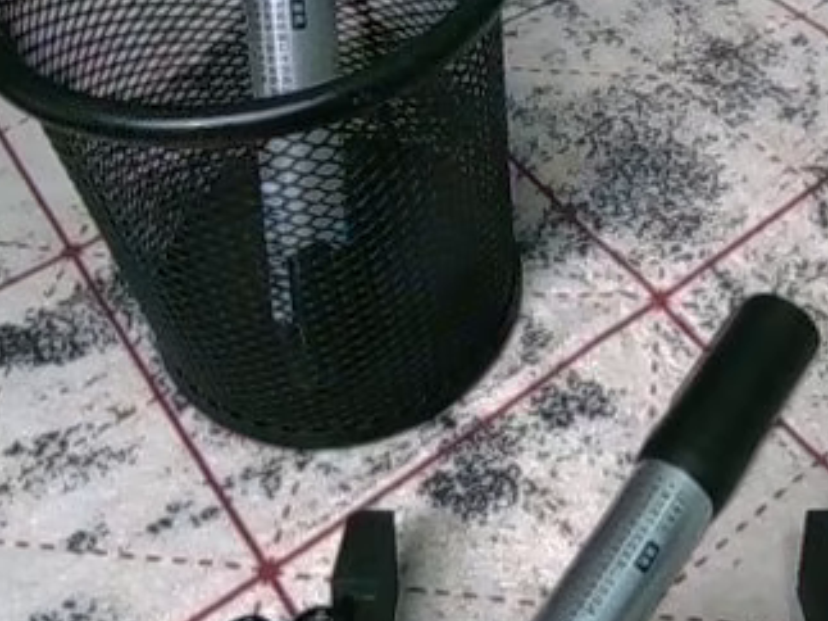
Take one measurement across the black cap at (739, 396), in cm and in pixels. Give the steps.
Actual span: about 1.8 cm
Edges: (696, 368), (773, 418)
Span in the image = sqrt((773 - 696)^2 + (418 - 368)^2) = 92 px
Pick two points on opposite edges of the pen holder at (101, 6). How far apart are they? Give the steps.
Actual span: about 7.7 cm
Edges: (42, 121), (506, 121)
Span in the image = 506 - 42 = 464 px
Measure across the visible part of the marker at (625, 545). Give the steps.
Actual span: about 1.7 cm
Edges: (596, 526), (675, 578)
Span in the image = sqrt((675 - 596)^2 + (578 - 526)^2) = 95 px
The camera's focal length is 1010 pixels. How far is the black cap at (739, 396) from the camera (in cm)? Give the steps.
Depth = focal length * actual span / span in the image = 1010 * 1.8 / 92 = 19.8 cm
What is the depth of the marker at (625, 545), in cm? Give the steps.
Depth = focal length * actual span / span in the image = 1010 * 1.7 / 95 = 18.1 cm
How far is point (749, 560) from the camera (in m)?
0.196
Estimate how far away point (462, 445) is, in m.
0.212
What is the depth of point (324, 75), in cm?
18.8
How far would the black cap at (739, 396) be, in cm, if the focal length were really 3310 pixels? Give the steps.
Depth = focal length * actual span / span in the image = 3310 * 1.8 / 92 = 64.8 cm
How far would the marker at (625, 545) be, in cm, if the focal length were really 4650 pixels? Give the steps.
Depth = focal length * actual span / span in the image = 4650 * 1.7 / 95 = 83.2 cm
